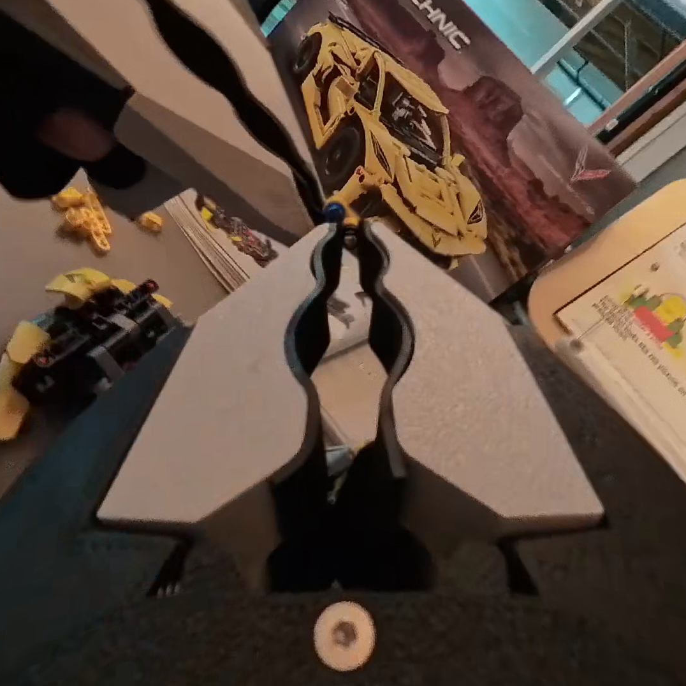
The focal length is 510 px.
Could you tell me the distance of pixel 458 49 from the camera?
0.464 meters

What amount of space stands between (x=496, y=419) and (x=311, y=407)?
1.10 inches

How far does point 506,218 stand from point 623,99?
2342mm

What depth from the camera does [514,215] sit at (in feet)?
1.533

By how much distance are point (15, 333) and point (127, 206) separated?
0.086m

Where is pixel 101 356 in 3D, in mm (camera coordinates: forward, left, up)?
(209, 96, -4)

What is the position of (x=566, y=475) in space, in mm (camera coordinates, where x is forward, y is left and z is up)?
(71, -30, -17)

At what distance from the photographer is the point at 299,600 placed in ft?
0.183

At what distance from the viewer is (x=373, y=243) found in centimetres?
12.0

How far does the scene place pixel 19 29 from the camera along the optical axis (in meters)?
0.104

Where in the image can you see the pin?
(338, 214)

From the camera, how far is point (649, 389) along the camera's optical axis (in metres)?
0.453

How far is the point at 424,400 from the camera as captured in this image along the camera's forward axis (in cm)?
8.2

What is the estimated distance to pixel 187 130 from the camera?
12.3cm

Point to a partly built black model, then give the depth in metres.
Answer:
[93, 340], 0.219 metres

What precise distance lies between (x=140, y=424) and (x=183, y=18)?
0.395ft

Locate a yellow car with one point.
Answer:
(404, 134)
